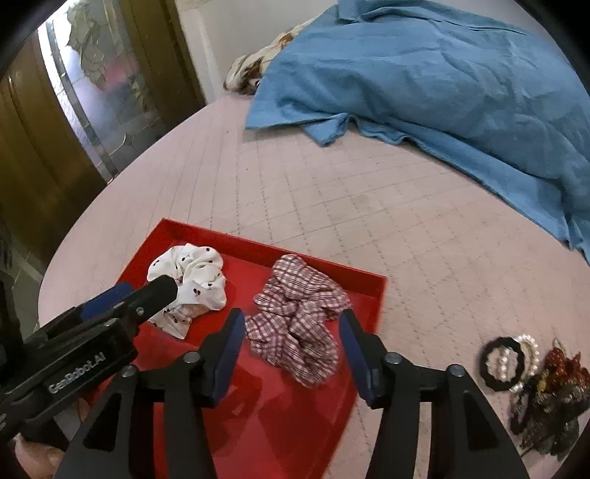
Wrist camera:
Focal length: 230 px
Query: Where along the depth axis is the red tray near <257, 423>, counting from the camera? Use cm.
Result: About 13.4 centimeters
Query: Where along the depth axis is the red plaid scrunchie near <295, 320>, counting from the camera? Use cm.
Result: About 14.5 centimeters
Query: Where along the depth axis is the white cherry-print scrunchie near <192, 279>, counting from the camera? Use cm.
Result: About 17.0 centimeters
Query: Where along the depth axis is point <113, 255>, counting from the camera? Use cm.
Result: About 25.2 centimeters
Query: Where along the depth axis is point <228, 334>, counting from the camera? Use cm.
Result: About 9.4 centimeters
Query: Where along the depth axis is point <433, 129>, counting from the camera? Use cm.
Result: About 28.8 centimeters
